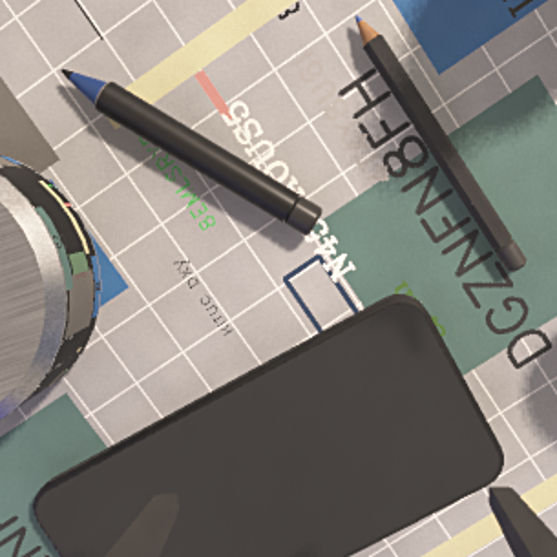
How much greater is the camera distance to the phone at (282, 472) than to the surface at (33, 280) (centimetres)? 3.0 cm
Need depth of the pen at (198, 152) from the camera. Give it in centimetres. 19.0 cm
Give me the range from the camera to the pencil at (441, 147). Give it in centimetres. 18.7 cm
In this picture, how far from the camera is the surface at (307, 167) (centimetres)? 19.8 cm
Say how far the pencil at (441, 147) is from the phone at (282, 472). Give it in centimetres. 11.8 cm
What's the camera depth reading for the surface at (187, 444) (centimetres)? 20.6 cm
